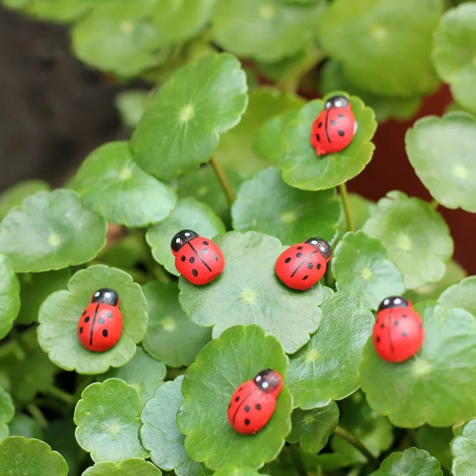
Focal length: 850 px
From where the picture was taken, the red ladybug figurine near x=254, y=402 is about 5.6 in away.
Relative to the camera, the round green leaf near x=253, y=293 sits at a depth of 6.4 in.
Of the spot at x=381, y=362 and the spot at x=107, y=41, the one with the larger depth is the spot at x=107, y=41.
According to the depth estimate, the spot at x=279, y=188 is 7.4 in from the camera.
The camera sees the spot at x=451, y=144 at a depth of 7.4 in.
